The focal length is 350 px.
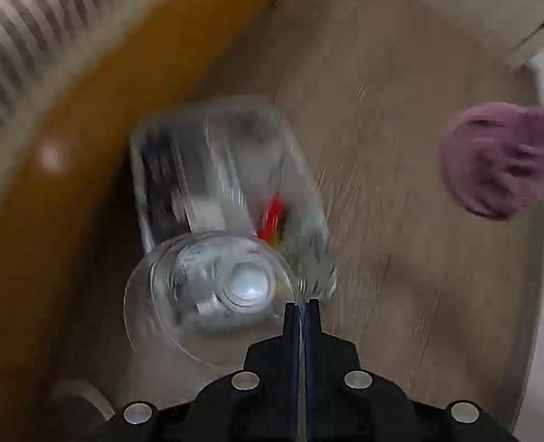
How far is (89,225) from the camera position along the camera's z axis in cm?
40.8

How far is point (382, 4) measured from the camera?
0.914 meters

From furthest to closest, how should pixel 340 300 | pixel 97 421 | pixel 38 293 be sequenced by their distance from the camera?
pixel 340 300 > pixel 97 421 > pixel 38 293

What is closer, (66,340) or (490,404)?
(66,340)

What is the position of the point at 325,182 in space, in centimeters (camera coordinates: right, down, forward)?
(10.4, -7.6, 66.7)

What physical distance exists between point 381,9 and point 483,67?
422mm

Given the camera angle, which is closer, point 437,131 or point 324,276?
point 324,276

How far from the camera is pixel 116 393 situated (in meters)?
0.459

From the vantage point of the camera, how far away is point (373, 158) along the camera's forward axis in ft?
2.340

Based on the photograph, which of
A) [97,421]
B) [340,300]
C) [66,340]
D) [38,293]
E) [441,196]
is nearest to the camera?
[38,293]

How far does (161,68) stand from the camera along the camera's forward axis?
1.155 feet

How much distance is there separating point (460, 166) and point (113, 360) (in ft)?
1.738

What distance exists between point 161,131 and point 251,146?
0.454ft

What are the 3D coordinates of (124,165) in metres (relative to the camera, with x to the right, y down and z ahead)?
(-0.195, -0.072, 0.425)

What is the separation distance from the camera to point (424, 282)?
0.659 m

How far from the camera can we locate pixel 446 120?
2.681 feet

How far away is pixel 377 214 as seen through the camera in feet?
2.215

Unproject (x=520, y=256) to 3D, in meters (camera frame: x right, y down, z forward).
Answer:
(0.666, 0.094, 0.756)

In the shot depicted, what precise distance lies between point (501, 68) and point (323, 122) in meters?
0.890

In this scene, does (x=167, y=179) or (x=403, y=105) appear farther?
(x=403, y=105)

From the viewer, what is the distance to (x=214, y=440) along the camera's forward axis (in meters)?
0.062

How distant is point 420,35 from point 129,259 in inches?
40.49

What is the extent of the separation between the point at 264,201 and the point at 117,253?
25.6 cm
